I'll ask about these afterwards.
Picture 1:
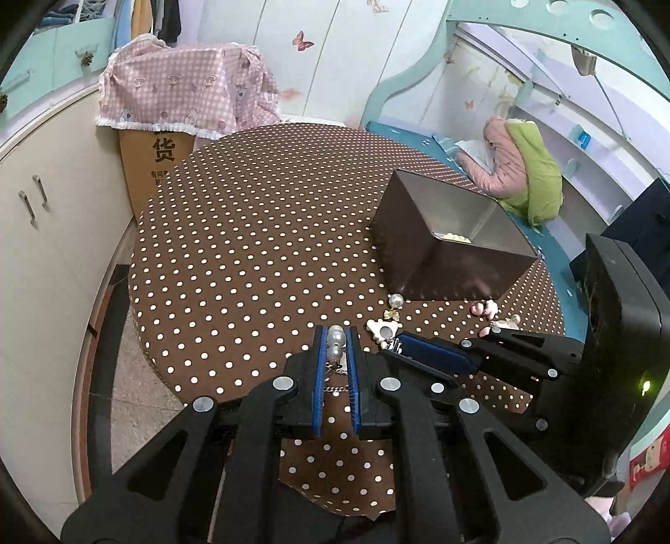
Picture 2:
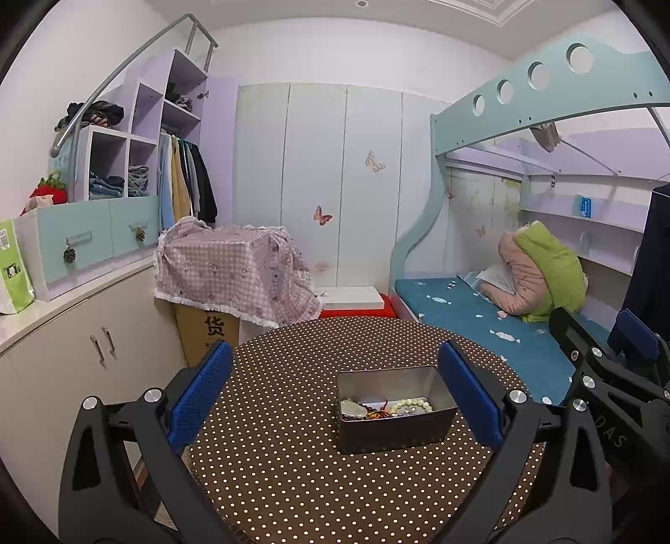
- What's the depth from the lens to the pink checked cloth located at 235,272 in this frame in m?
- 1.004m.
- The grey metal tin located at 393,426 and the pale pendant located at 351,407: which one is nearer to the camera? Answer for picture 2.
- The grey metal tin.
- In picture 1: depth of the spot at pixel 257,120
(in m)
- 1.070m.
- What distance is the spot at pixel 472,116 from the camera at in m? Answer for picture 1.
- 1.458m.
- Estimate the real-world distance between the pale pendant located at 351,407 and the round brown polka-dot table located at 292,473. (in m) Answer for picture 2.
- 0.128m.
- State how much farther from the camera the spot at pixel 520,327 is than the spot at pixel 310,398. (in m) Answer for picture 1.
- 0.145m.
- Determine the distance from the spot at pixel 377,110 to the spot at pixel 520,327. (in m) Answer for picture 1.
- 1.598m.
